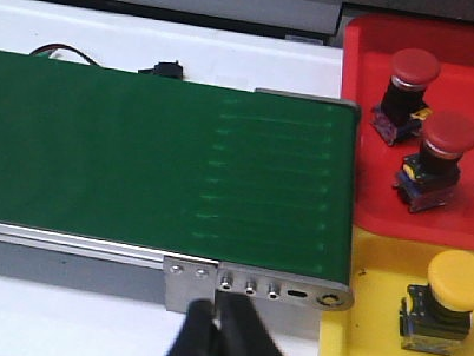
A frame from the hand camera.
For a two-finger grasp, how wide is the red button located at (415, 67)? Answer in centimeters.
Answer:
3.5 centimeters.
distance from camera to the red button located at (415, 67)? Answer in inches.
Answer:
17.5 inches.
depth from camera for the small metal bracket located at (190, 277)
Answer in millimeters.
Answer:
356 millimeters.
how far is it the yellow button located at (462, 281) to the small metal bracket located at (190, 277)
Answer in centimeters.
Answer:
15.7 centimeters.
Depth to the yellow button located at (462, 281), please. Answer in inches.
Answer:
13.0 inches.
